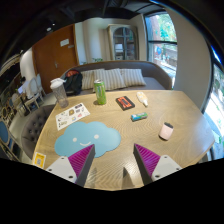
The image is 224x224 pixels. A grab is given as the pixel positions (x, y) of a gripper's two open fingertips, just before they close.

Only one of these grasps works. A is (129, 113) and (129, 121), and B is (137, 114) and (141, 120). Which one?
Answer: B

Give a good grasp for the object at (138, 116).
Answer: [[134, 113], [146, 121]]

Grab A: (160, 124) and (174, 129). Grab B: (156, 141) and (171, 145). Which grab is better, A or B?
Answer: A

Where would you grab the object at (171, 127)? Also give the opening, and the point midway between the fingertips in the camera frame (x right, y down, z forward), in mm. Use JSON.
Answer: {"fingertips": [[158, 128], [172, 134]], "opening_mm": 81, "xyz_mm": [253, 93, 347]}

